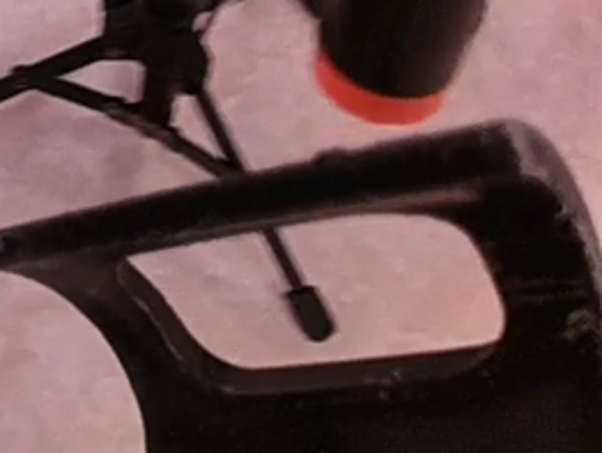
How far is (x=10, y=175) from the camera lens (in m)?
0.31

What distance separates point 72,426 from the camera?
0.879 feet

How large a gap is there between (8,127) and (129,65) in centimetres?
6.4

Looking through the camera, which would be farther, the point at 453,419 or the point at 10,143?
the point at 10,143

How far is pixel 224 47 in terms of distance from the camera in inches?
14.56

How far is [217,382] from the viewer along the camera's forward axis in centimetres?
10.5

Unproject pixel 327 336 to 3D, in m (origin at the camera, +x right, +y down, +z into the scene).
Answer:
(0.010, 0.041, 0.301)

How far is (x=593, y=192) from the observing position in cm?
37.1

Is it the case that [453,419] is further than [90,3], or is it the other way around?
[90,3]

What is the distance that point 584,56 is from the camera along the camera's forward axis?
1.383 ft

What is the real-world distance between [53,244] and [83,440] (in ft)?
0.62

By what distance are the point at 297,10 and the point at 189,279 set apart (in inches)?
6.25

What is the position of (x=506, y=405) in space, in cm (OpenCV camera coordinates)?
(2.2, 1.9, 8.4)

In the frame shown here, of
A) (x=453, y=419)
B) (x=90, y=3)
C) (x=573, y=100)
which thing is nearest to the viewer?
(x=453, y=419)

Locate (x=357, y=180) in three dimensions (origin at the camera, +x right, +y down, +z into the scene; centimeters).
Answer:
(0.5, -0.4, 7.3)

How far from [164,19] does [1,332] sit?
4.96 inches

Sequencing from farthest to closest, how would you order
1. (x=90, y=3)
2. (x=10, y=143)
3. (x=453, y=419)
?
(x=90, y=3) → (x=10, y=143) → (x=453, y=419)

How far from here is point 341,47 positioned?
0.16 metres

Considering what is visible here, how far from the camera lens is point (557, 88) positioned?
15.87 inches

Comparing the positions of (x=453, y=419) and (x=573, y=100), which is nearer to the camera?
(x=453, y=419)

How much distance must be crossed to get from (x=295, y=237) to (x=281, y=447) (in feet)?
0.74

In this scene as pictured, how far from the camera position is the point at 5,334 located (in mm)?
279
